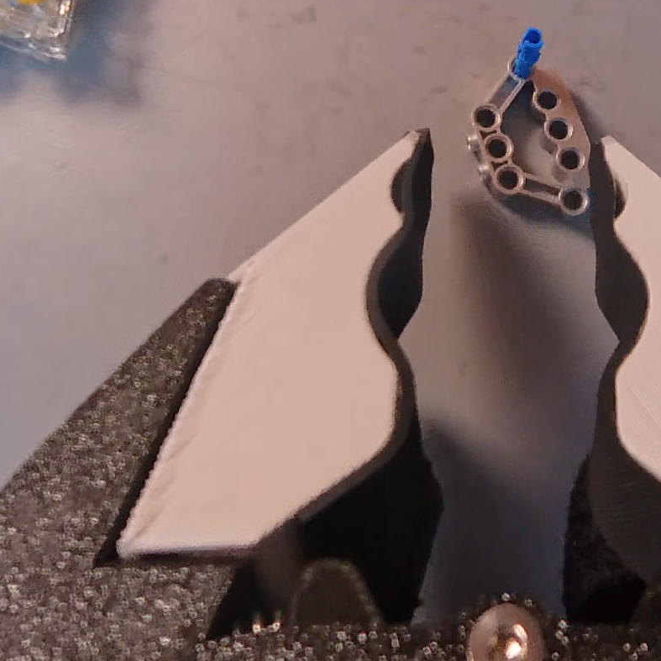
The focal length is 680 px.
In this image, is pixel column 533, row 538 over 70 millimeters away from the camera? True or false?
true
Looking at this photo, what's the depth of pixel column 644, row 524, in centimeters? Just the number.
7.0
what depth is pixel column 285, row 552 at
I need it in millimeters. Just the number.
71
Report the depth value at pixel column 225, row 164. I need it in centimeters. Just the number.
16.7
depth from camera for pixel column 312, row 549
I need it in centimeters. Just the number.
7.2
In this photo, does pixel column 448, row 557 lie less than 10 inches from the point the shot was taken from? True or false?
true
